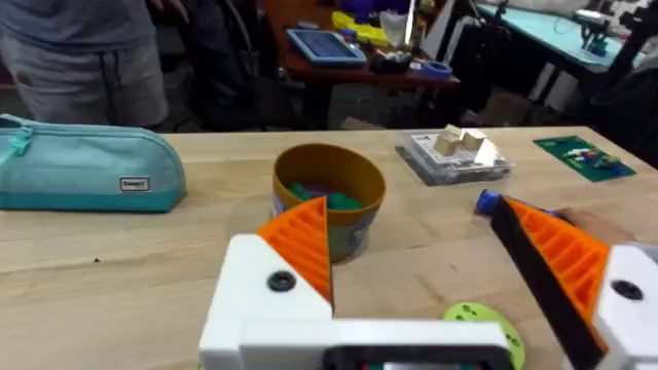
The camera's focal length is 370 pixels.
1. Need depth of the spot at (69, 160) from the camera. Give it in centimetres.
37.5
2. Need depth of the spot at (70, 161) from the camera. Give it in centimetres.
37.6
